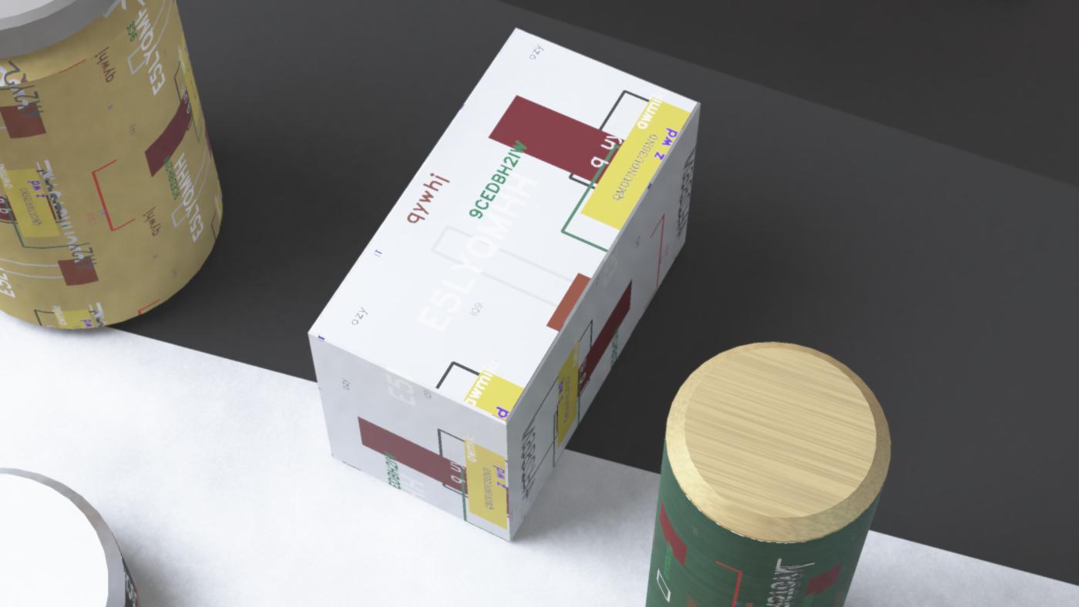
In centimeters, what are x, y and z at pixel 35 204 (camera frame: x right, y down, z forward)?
(-14.5, -2.8, 56.8)

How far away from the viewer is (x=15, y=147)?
0.544 meters

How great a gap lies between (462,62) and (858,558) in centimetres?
27.0

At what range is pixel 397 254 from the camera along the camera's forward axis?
1.829 feet

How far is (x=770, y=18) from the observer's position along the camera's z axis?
72.60 inches

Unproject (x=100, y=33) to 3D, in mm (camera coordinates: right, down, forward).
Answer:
(-117, -72, 528)

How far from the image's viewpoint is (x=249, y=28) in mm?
700

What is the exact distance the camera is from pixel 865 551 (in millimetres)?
593

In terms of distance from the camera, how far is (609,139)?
0.579 m

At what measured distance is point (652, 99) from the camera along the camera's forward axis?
58.6cm

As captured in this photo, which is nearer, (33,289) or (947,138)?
(33,289)

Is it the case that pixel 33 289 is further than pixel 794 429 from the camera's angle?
Yes

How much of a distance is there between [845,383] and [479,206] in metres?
0.140

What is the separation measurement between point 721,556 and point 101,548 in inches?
7.40

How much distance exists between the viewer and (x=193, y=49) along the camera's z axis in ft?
2.279

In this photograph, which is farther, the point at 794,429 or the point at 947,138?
the point at 947,138

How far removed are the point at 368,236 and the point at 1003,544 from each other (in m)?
0.226

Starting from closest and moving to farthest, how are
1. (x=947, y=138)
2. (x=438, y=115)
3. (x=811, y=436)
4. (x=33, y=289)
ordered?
1. (x=811, y=436)
2. (x=33, y=289)
3. (x=438, y=115)
4. (x=947, y=138)

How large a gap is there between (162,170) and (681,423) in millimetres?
201

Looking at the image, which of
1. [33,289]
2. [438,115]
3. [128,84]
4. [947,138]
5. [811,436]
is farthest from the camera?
[947,138]

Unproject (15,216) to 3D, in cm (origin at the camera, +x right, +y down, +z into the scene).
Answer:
(-15.2, -2.5, 57.3)

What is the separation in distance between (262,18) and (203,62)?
0.091 ft

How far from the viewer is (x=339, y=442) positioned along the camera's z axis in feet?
1.957
